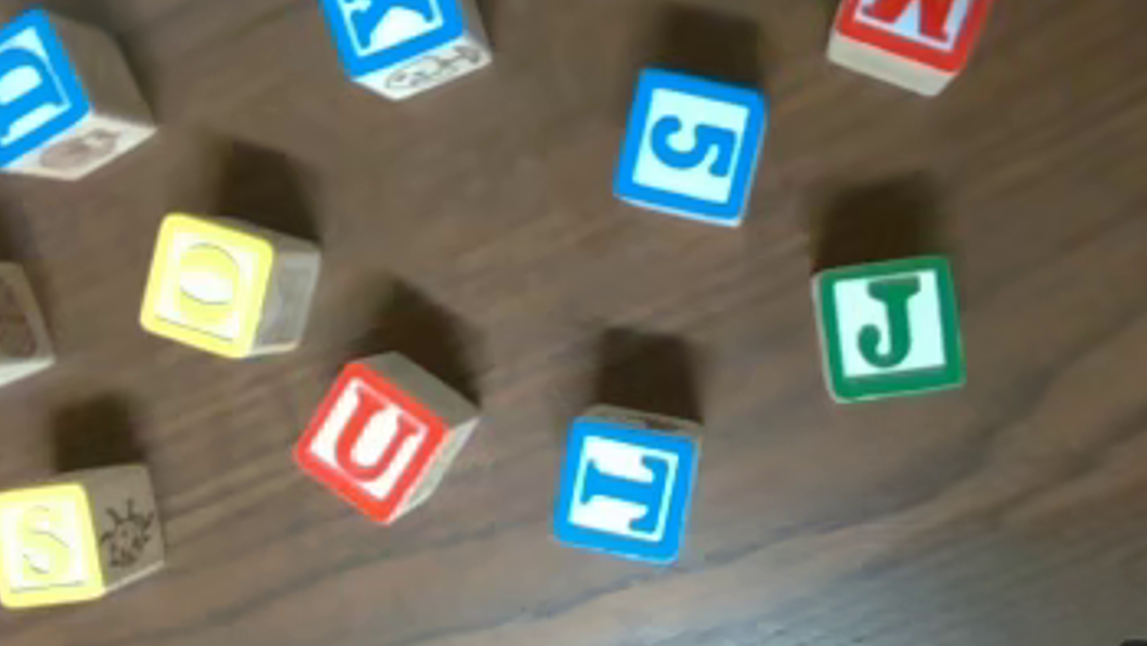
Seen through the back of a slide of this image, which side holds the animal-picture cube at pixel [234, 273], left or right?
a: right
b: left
a

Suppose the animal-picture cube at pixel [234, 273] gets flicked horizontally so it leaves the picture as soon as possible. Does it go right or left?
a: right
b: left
b

